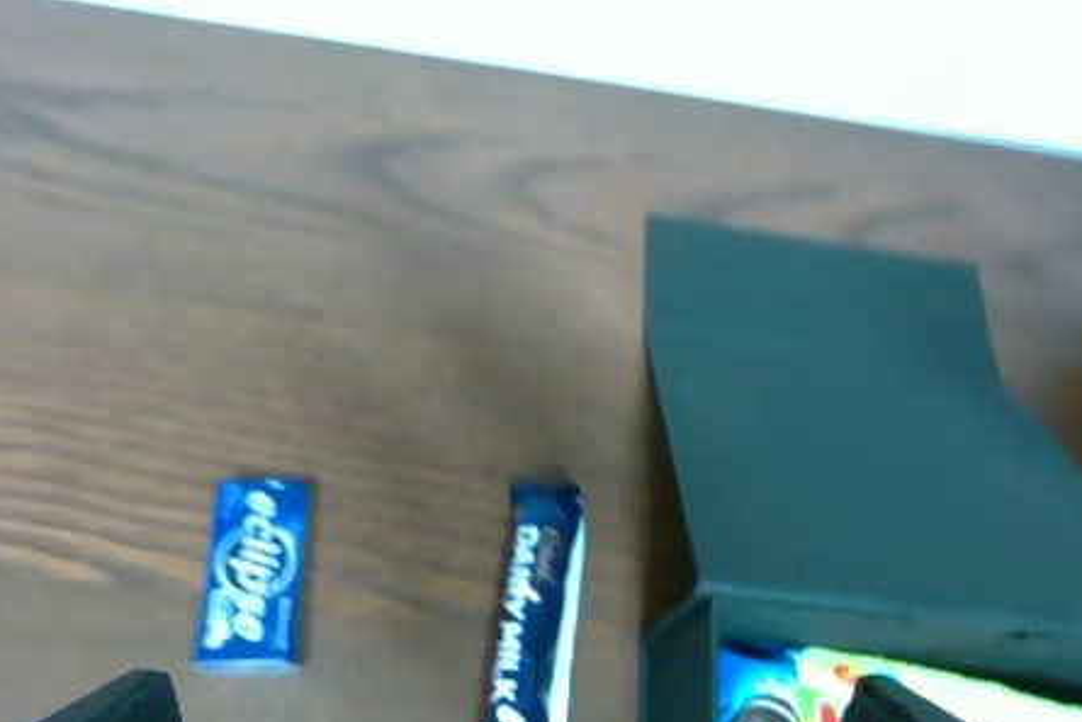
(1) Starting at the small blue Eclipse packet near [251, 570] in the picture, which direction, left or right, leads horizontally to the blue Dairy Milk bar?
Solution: Right.
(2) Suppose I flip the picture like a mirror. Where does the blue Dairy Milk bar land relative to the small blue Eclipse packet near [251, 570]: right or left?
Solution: Left.
